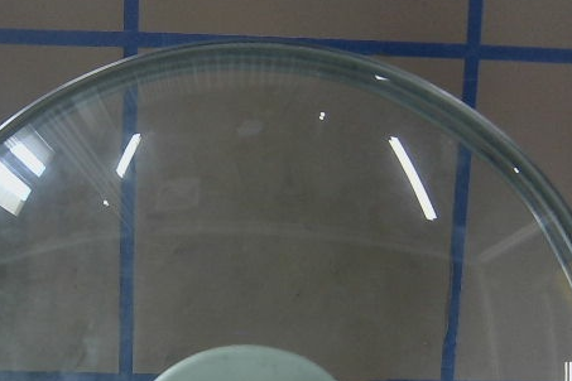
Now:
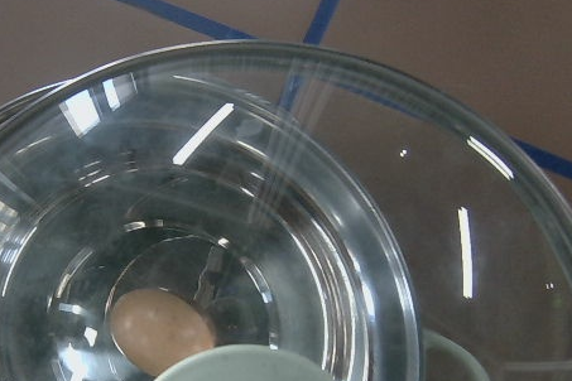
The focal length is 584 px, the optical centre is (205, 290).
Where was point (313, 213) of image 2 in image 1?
out of view
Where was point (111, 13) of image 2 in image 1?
out of view
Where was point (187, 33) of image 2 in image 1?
out of view
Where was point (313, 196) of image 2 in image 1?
out of view
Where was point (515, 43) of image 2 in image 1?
out of view
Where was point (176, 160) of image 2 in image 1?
out of view
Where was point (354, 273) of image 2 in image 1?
out of view
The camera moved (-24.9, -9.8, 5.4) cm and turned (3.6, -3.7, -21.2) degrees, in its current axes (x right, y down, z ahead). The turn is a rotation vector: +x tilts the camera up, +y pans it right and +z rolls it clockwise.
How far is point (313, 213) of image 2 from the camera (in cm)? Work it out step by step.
Same point in image 1: out of view, so can't triangulate
Estimated depth ≈ 25.7 cm
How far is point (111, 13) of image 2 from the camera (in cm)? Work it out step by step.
Same point in image 1: out of view, so can't triangulate
Estimated depth ≈ 37.3 cm
